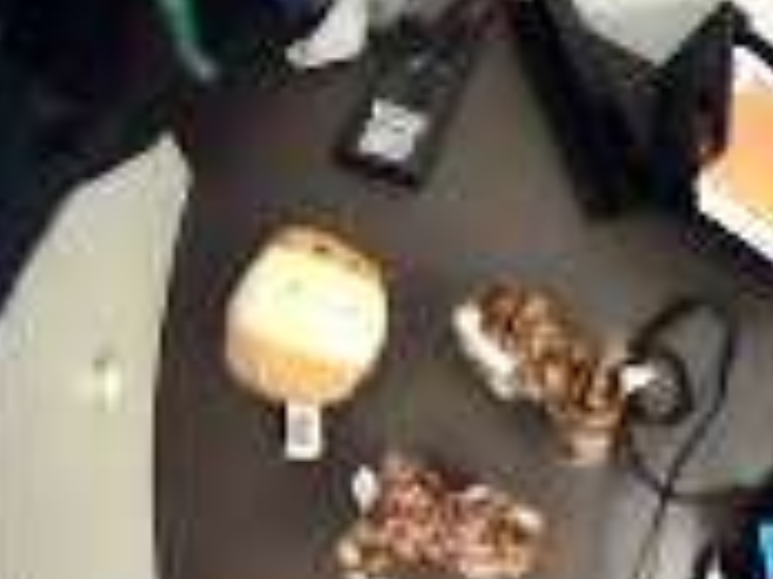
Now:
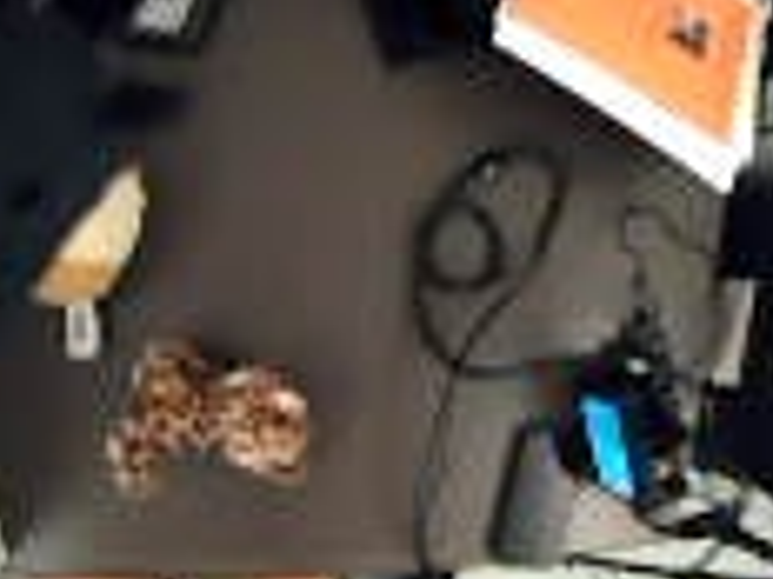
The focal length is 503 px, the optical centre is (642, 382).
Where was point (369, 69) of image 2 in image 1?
[573, 221]
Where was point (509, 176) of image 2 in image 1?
[693, 324]
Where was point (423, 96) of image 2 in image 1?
[621, 250]
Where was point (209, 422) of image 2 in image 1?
[448, 533]
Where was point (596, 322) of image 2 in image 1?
[764, 453]
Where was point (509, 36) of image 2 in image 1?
[708, 203]
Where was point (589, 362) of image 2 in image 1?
[758, 490]
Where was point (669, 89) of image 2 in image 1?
out of view
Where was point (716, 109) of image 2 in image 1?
out of view
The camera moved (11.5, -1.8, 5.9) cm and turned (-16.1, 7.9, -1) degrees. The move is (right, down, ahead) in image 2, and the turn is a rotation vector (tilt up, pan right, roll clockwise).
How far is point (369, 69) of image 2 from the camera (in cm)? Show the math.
Same point in image 1: (573, 221)
Lens distortion: too large to triangulate
Estimated depth ≈ 36.4 cm
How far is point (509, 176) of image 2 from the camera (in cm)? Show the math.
Same point in image 1: (693, 324)
Lens distortion: too large to triangulate
Estimated depth ≈ 46.5 cm
